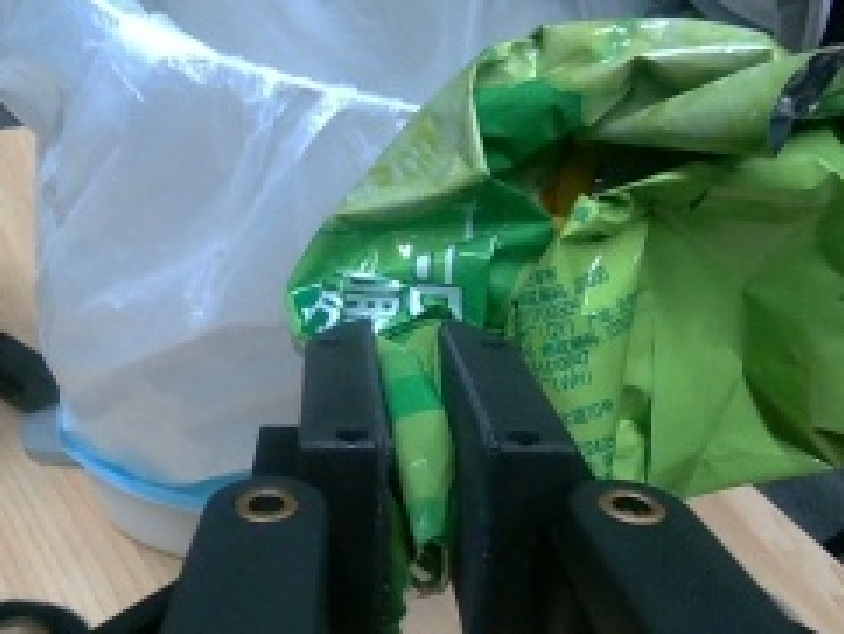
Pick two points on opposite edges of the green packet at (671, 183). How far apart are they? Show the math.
True size ≈ 7.4 cm
Opposite edges: (632, 21), (743, 480)
Apparent size = √((743 - 632)² + (480 - 21)²) = 472 px
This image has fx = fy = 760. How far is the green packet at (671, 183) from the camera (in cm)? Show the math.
Depth = focal length × true size / apparent size = 760 × 7.4 / 472 = 11.9 cm
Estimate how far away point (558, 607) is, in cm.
7.5
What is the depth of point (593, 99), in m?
0.110
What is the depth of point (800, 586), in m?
0.415
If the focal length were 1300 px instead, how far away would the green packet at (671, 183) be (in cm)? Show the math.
Depth = focal length × true size / apparent size = 1300 × 7.4 / 472 = 20.4 cm
